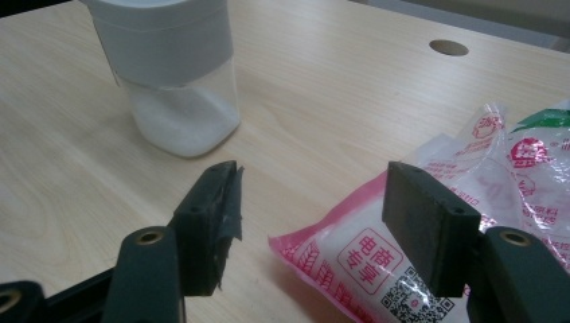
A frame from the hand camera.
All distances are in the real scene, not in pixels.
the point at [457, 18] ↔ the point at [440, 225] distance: 197.0 cm
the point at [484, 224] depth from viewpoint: 12.3 cm
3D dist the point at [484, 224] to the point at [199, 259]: 11.8 cm
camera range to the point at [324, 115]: 28.1 cm
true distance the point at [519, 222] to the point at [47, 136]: 33.6 cm
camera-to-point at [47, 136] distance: 25.4 cm
